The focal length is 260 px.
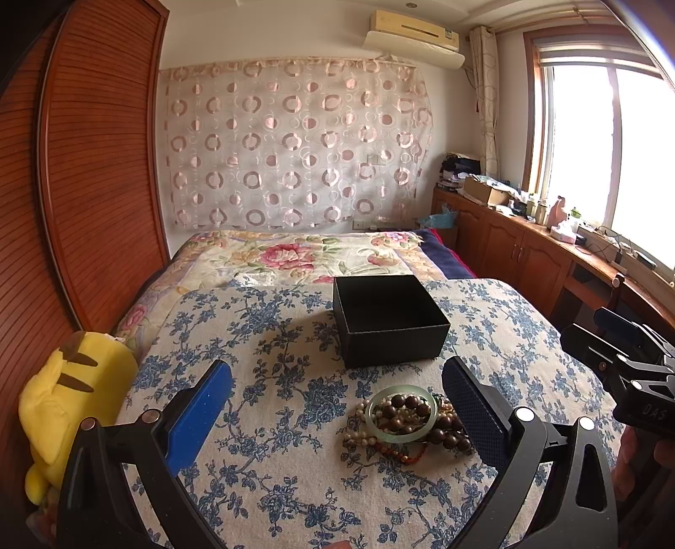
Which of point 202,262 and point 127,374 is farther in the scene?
point 202,262

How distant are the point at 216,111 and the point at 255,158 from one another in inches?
21.90

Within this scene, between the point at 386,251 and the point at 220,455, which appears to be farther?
the point at 386,251

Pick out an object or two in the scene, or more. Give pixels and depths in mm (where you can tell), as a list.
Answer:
- pale green bangle (400, 411)
- bed (295, 485): 175 mm
- open black box (390, 333): 279 mm
- floral quilt (295, 253): 1272 mm
- blue-flowered cloth (274, 337): 345 mm

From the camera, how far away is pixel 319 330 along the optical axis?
36.1 centimetres

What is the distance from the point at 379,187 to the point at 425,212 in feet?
1.77

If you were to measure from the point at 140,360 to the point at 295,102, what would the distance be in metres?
1.99

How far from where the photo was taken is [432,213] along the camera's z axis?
2281 mm

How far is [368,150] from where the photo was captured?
192.8 cm

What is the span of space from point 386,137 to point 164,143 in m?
1.87

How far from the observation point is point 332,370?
29.9cm

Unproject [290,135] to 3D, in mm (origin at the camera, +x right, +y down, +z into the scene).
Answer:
(-366, -1198, 1774)

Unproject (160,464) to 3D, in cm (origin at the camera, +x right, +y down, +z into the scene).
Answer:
(-4.5, 4.5, 4.3)

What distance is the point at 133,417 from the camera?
0.651ft

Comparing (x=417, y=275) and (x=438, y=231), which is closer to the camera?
(x=417, y=275)

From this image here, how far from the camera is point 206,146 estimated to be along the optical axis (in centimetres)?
167.3

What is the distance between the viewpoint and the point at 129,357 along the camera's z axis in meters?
0.44

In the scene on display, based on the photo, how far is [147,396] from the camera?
229mm
